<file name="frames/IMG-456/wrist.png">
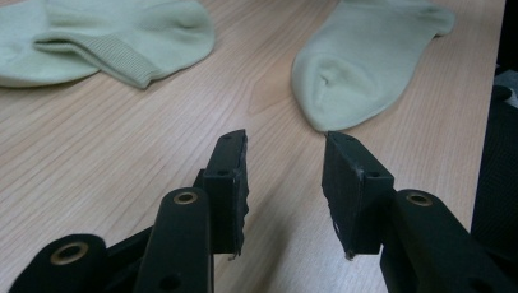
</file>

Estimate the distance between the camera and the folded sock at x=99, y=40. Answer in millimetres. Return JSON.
{"answer_mm": 162}
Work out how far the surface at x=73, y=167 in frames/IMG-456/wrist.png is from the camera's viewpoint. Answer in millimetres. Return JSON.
{"answer_mm": 128}
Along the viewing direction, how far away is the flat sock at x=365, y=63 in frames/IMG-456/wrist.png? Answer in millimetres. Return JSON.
{"answer_mm": 187}
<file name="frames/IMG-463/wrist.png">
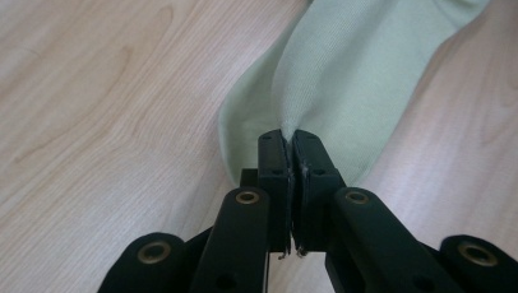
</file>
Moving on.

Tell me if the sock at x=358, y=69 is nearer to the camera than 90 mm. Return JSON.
{"answer": false}
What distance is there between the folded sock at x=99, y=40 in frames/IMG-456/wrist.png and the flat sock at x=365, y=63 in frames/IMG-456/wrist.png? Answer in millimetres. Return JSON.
{"answer_mm": 169}
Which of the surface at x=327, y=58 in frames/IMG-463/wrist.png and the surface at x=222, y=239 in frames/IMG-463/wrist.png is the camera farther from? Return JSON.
{"answer": "surface at x=327, y=58 in frames/IMG-463/wrist.png"}
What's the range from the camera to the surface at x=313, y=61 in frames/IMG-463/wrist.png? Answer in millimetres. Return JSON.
{"answer_mm": 129}
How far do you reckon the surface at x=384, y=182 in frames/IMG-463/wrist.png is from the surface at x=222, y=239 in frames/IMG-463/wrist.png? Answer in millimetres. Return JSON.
{"answer_mm": 127}
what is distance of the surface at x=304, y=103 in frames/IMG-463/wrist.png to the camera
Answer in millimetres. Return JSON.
{"answer_mm": 127}
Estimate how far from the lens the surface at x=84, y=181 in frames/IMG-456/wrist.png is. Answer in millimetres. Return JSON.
{"answer_mm": 124}
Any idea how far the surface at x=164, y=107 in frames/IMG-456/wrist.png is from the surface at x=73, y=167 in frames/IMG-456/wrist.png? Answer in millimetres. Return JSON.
{"answer_mm": 52}
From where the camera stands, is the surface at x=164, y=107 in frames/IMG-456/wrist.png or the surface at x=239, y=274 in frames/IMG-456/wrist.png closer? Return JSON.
{"answer": "surface at x=239, y=274 in frames/IMG-456/wrist.png"}
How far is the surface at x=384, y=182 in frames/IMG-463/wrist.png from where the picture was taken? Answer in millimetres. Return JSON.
{"answer_mm": 158}
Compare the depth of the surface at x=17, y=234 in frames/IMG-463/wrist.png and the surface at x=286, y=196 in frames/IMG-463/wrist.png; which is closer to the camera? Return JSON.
{"answer": "surface at x=286, y=196 in frames/IMG-463/wrist.png"}
